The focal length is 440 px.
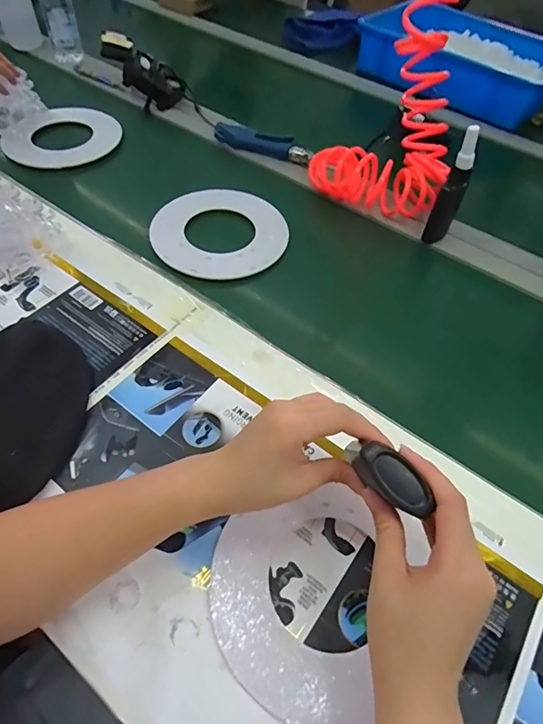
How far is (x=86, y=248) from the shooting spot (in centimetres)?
58.6

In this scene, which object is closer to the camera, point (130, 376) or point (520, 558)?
point (520, 558)

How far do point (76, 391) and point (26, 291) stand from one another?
0.192 metres

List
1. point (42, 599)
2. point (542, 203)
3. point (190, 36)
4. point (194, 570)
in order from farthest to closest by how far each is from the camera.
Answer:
point (190, 36), point (542, 203), point (194, 570), point (42, 599)

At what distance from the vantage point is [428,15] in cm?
100.9

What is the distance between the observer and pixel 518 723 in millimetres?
326

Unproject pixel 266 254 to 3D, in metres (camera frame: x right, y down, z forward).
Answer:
(-0.007, -0.149, 0.614)

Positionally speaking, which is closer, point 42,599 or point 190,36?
point 42,599

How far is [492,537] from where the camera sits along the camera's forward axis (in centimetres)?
40.5

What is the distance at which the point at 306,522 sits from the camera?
0.404 meters

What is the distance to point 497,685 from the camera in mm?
340

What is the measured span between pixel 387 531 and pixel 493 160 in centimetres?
88.0

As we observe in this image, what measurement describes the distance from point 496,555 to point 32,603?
380mm

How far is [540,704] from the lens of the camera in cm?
33.3

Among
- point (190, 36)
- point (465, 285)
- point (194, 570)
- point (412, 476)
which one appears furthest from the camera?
point (190, 36)

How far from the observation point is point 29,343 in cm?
42.9

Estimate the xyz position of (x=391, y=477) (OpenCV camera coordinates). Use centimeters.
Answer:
(7.3, 7.0, 27.0)

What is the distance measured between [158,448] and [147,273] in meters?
0.261

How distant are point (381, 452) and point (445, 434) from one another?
0.513m

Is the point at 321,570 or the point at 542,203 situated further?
the point at 542,203

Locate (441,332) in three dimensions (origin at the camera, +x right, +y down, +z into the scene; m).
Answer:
(0.266, -0.046, 0.690)

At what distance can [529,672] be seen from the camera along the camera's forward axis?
1.129 ft

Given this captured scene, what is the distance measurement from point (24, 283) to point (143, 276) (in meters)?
0.144
